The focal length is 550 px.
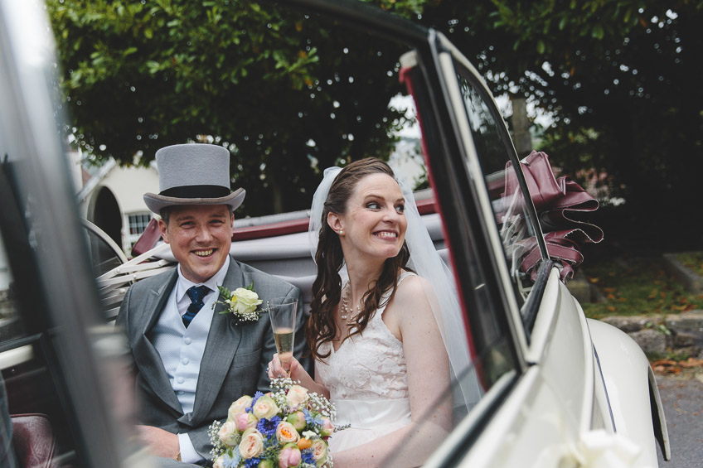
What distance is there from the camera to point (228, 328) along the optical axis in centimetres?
240

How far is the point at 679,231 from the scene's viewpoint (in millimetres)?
10227

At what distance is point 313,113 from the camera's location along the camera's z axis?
6.38m

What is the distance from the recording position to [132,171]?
4.63m

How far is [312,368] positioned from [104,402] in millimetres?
1957

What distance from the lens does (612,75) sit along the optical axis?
27.6 ft

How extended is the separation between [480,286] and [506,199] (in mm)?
650

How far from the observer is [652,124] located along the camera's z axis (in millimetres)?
9664

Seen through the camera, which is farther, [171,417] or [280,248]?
[280,248]

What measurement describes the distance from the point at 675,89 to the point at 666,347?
600 cm

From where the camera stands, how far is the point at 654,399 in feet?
7.07

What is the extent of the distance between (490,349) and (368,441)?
110 cm

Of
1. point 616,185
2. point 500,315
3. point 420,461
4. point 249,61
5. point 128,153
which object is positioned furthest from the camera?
point 616,185

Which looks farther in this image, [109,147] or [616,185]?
[616,185]

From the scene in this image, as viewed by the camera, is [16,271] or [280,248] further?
[280,248]

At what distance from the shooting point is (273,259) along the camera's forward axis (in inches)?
118

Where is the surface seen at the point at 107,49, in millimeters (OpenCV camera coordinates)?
(-2344, -1775, 5238)

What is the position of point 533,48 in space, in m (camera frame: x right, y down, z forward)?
(1.90, -1.94, 5.70)

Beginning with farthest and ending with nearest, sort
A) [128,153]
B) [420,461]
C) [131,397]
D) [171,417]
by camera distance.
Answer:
1. [128,153]
2. [171,417]
3. [420,461]
4. [131,397]

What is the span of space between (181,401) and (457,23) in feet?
17.4

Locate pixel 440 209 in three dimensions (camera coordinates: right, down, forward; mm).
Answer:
(173, -47, 1059)

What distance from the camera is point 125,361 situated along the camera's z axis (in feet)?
2.05

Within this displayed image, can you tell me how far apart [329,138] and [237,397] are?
15.4ft
